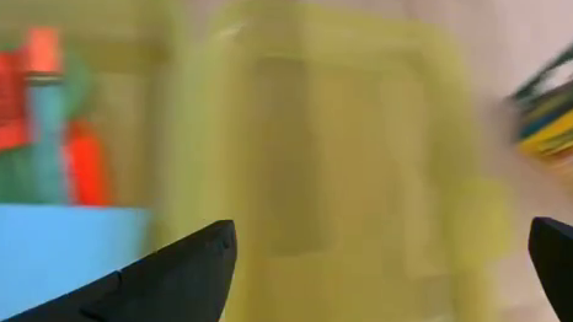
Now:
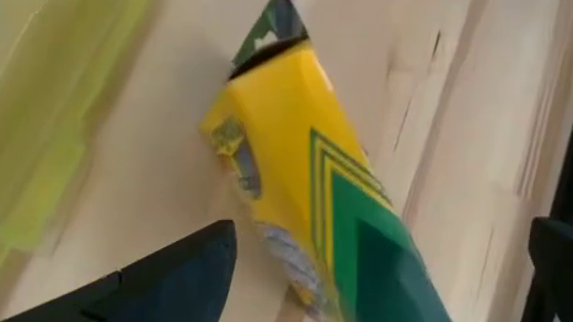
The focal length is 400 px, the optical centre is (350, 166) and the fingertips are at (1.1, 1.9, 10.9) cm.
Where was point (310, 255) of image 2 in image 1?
out of view
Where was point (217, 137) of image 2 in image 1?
[556, 140]
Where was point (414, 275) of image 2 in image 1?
out of view
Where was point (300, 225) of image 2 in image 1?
out of view
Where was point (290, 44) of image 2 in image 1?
out of view
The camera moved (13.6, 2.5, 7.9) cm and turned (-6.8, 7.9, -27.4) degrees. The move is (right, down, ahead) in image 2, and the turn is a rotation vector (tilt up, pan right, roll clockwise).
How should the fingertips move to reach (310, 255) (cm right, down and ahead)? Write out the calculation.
Same point in image 1: out of view, so can't triangulate
Depth: about 11.5 cm
Right of the camera = (x - centre x) * depth / focal length = (310 - 350) * 11.5 / 400 = -1.1 cm
Down from the camera = (y - centre y) * depth / focal length = (255 - 166) * 11.5 / 400 = 2.6 cm
Offset = (right, down, depth) - fingertips = (-1.1, 2.6, 11.5) - (1.1, 1.9, 10.9) = (-2.2, 0.7, 0.6) cm
If I closed now, would that point be between the fingertips? maybe
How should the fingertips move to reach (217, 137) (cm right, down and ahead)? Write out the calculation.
Same point in image 1: (556, 140)
Lens distortion: small
Corrected for the turn = (556, 140) rotated by (6.8, -7.9, 27.4) degrees = (493, 177)
Parallax in x = 493 - 217 = 276 px
Pixels from centre = 493 - 350 = 143 px
Depth = (focal length * move right - pixels from centre * move ahead) / parallax = (400 * 13.6 - 143 * 7.9) / 276 = (5440 - 1129.7) / 276 = 4310.3 / 276 = 15.6 cm
Right of the camera = (x - centre x) * depth / focal length = (217 - 350) * 15.6 / 400 = -5.2 cm
Down from the camera = (y - centre y) * depth / focal length = (137 - 166) * 15.6 / 400 = -1.1 cm
Offset = (right, down, depth) - fingertips = (-5.2, -1.1, 15.6) - (1.1, 1.9, 10.9) = (-6.3, -3.0, 4.7) cm
If I closed now, would that point be between the fingertips? no
